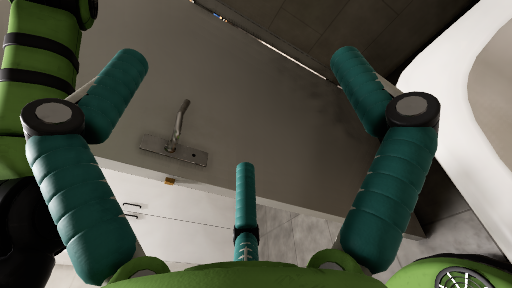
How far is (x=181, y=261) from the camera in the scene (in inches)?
65.05

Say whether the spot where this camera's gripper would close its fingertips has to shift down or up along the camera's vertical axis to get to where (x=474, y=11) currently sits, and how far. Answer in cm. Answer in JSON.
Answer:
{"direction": "up", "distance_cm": 10.0}

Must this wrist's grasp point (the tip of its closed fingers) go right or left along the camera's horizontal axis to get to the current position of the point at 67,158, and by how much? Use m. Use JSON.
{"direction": "left", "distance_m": 0.043}

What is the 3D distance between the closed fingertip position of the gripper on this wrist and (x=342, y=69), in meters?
0.06

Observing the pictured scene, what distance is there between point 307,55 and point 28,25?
3.656 ft

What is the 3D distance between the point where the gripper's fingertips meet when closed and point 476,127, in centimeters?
19.0

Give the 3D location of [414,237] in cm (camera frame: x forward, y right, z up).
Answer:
(85.8, 61.6, -36.4)

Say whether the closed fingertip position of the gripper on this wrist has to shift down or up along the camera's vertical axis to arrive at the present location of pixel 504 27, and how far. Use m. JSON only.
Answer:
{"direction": "up", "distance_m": 0.076}

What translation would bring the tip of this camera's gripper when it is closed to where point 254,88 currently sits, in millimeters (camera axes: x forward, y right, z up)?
(712, 2, 190)

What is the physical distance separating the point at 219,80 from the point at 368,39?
846 mm

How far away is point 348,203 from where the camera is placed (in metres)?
0.74

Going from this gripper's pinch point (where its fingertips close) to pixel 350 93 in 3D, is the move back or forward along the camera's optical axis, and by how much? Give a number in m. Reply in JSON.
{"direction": "back", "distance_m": 0.041}

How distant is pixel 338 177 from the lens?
794 millimetres

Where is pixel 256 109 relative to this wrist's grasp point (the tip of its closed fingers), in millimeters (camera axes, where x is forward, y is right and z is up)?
(642, 10, 99)

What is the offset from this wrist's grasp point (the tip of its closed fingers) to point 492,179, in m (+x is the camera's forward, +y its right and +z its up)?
(0.029, 0.176, -0.047)

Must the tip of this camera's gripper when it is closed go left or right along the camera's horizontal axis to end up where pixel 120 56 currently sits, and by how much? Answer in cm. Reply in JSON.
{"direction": "left", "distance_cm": 4.9}

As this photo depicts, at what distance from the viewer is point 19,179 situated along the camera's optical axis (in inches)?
8.78

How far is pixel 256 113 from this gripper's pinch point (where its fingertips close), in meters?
0.63

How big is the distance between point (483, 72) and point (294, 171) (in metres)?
0.52

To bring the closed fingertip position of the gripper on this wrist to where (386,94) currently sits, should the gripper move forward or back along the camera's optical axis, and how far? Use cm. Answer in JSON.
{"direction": "back", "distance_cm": 5.2}
